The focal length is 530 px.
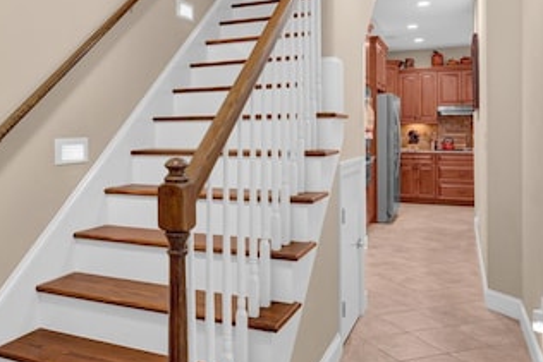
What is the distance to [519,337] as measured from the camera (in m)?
3.94

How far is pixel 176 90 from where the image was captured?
3.08 metres

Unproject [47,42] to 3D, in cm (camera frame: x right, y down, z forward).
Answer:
(-95, -59, 209)

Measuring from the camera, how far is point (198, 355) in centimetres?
188

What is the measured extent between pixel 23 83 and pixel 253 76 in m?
0.98

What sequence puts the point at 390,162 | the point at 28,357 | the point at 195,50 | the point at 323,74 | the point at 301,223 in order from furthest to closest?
the point at 390,162
the point at 195,50
the point at 323,74
the point at 301,223
the point at 28,357

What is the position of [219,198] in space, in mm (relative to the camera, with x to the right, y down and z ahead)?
(-223, 66, 2182)

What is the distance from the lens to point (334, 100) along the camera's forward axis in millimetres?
2712

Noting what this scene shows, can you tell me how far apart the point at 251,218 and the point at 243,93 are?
17.7 inches

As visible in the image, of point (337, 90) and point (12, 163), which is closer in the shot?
point (12, 163)

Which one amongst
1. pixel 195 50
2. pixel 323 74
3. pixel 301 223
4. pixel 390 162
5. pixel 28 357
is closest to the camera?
pixel 28 357

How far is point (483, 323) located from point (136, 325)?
9.86 ft

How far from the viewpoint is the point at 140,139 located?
9.12 feet

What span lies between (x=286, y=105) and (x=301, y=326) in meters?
0.93

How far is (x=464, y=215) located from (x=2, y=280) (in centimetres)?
847

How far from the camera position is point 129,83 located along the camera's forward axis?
2696mm

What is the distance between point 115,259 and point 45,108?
2.34 ft

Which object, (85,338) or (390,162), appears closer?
(85,338)

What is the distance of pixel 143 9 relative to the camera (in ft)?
9.10

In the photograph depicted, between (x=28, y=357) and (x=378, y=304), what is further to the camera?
(x=378, y=304)

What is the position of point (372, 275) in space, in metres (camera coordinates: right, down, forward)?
(0.91, 0.88, 5.39)

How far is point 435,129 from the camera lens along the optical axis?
11.7 m

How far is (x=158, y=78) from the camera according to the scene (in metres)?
2.96
